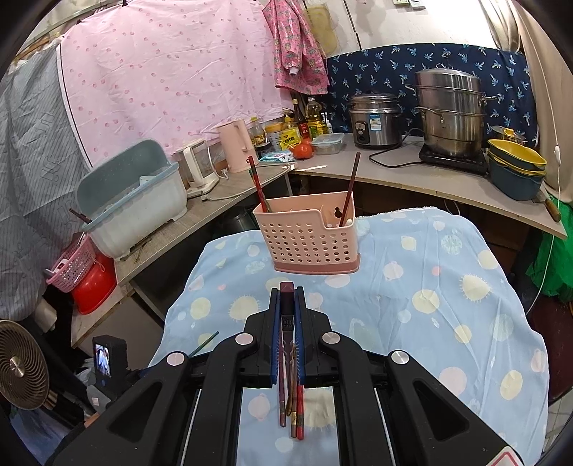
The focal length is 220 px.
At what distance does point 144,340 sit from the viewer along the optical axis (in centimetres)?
64.9

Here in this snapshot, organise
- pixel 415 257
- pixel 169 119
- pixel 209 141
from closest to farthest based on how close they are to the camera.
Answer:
pixel 415 257 < pixel 169 119 < pixel 209 141

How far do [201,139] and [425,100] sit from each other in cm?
90.2

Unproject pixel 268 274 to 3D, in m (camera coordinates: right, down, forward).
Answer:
(-0.043, 0.072, 0.488)

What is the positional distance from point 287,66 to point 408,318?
127.2 centimetres

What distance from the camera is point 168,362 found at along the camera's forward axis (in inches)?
2.37

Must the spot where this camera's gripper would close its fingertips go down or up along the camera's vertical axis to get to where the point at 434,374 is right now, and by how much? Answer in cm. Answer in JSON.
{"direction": "down", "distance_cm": 14.9}

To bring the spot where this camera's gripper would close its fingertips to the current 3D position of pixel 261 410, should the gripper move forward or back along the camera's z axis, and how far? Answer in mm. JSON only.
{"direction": "forward", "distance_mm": 123}

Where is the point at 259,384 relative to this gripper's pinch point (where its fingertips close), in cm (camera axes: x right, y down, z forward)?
(-1.1, 1.3, -6.4)

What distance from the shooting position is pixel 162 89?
0.691 meters

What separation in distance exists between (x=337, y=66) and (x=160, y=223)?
1.233 meters

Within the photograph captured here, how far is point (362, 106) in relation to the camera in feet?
2.678

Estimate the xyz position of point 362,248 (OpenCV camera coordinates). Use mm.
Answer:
(163, 15, 467)

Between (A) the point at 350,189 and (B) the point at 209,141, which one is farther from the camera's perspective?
(B) the point at 209,141

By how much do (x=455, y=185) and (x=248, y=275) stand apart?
66.5cm

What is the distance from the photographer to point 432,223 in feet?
1.393

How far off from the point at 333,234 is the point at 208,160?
0.724 metres

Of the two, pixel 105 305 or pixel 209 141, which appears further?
pixel 209 141

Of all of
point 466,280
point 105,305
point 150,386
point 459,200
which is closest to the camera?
point 150,386

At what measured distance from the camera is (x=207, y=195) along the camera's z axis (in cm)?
79.9

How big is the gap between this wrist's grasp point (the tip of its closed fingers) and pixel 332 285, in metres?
0.299

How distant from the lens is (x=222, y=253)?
0.575 m

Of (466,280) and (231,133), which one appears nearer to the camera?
(466,280)

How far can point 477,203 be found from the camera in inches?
17.72

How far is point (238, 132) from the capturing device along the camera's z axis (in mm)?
886

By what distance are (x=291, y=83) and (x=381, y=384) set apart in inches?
54.10

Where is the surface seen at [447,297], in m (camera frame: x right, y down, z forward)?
(0.276, 0.097, 0.305)
